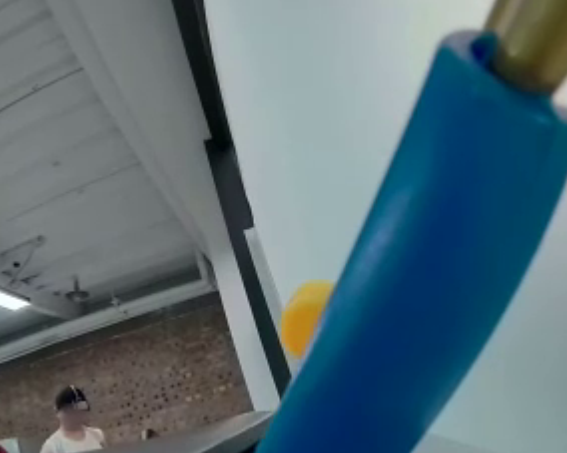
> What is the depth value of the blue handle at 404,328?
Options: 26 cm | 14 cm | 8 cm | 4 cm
4 cm
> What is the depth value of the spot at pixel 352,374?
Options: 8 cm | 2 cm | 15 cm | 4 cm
4 cm
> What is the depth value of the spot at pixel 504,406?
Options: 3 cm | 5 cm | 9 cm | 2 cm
9 cm
